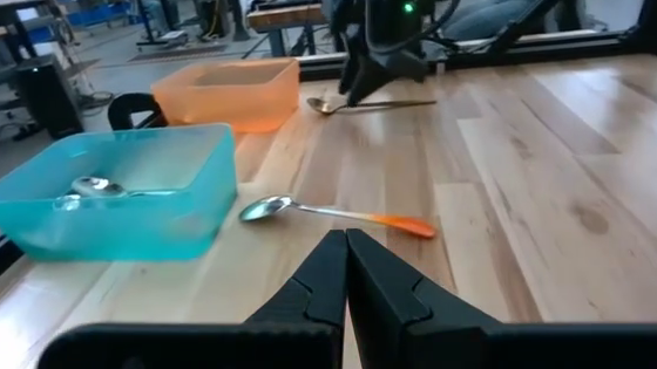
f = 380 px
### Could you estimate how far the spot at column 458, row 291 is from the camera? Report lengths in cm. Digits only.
24.6

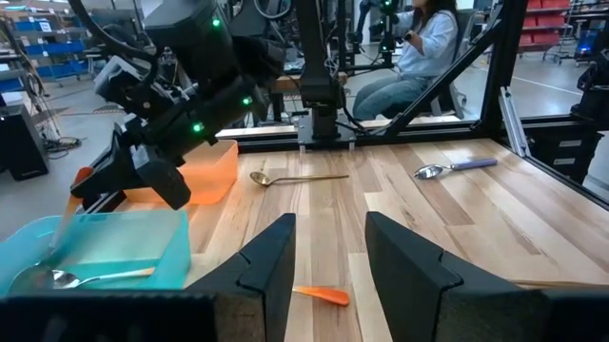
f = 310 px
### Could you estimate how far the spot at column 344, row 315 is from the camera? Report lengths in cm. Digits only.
29.1

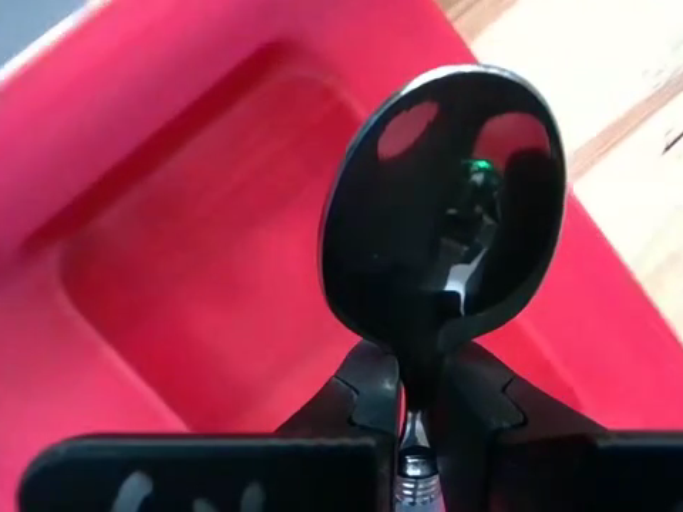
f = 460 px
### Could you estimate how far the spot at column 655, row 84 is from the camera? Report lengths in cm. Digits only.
15.3

